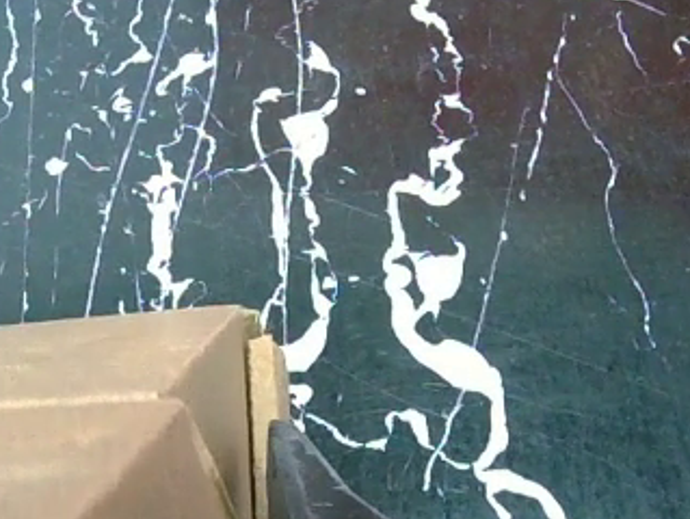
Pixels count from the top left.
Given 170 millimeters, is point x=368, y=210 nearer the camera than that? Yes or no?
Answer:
no
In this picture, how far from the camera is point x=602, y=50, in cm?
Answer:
27.8 centimeters
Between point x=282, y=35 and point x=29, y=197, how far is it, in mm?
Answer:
98 millimeters
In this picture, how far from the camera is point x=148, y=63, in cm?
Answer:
28.2 centimeters
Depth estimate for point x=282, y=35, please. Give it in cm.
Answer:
28.6 centimeters
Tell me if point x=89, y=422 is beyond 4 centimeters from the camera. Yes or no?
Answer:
yes
